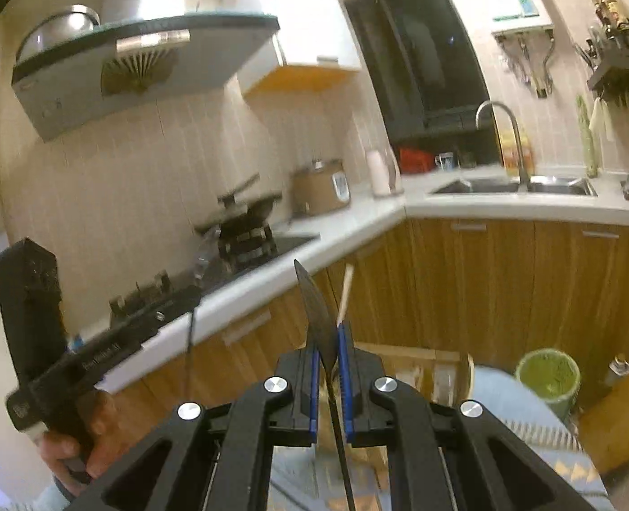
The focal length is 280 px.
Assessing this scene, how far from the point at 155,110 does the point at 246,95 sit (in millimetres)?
466

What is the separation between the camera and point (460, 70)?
109.5cm

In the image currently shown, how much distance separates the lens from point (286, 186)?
1381mm

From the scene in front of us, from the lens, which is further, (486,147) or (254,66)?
(486,147)

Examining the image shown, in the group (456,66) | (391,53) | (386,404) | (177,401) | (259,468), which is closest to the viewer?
(259,468)

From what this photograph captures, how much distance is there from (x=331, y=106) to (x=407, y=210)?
2.854ft

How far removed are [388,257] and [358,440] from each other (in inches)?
39.40

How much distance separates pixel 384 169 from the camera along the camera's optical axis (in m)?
1.225

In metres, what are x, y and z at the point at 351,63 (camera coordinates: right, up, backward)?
(0.175, 0.983, -1.158)

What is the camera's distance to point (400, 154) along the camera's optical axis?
1550 millimetres

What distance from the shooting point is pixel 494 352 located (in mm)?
966

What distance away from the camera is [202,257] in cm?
114.0

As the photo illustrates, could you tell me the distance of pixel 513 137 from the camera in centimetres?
96.4

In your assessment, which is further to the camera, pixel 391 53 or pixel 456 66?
pixel 391 53

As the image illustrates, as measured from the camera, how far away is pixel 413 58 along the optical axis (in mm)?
1256

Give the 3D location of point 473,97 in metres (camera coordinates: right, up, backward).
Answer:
(0.829, 0.851, -1.118)

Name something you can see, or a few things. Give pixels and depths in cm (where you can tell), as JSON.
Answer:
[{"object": "green bin", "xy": [549, 377], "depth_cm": 72.6}, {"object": "black spoon", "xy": [315, 305]}, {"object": "pale wooden chopstick", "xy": [345, 294]}, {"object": "rice cooker", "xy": [322, 188], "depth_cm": 121.7}]

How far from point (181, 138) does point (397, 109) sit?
1.254m
